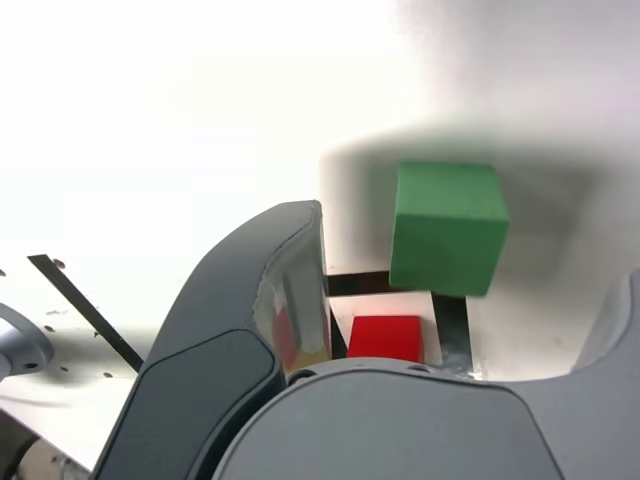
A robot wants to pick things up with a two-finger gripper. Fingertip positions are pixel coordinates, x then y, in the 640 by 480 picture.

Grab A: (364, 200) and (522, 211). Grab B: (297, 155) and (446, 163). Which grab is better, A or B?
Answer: A

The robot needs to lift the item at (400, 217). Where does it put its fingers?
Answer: [[368, 206], [513, 219]]

